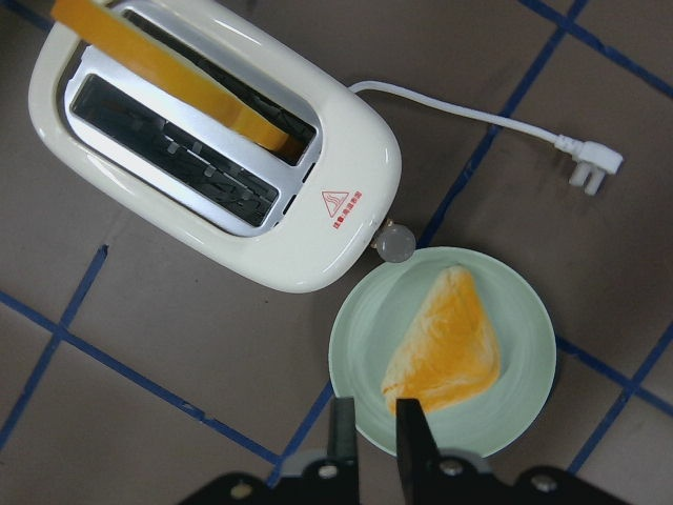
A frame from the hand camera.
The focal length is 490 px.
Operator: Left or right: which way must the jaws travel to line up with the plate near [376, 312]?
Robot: Right.
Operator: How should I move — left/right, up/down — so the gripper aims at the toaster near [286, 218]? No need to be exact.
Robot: Left 43 millimetres and up 67 millimetres.
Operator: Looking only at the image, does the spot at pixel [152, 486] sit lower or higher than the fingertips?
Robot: Lower.
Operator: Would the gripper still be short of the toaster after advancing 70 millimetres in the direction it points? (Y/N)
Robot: Y.
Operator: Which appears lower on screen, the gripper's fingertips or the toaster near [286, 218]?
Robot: The gripper's fingertips.
